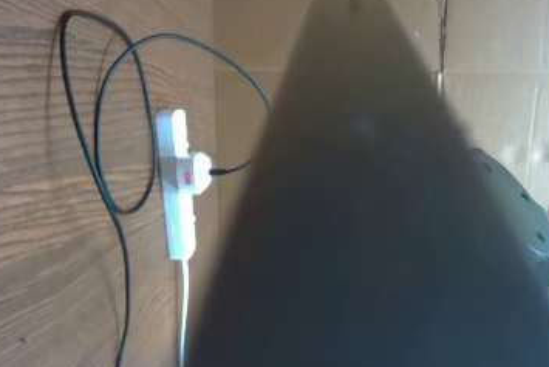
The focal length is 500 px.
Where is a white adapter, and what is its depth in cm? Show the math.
Location: (184, 166)
Opposite edges: (180, 110), (194, 252)
Size in the image = sqrt((194 - 180)^2 + (252 - 110)^2) = 143 px
True size ≈ 19.7 cm
Distance from the camera = focal length * true size / size in the image = 500 * 19.7 / 143 = 68.9 cm
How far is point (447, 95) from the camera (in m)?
0.98
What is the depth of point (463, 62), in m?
0.96
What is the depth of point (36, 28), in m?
0.37
